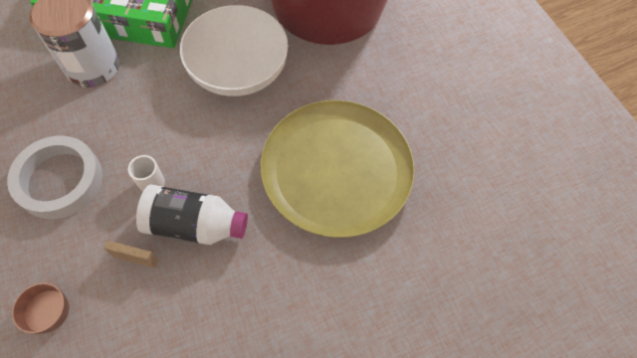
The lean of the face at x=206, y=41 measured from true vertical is 49 deg.
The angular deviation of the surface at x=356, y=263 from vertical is 90 deg.
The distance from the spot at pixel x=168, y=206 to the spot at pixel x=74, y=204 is 13 cm.
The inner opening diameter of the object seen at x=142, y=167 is 3 cm.
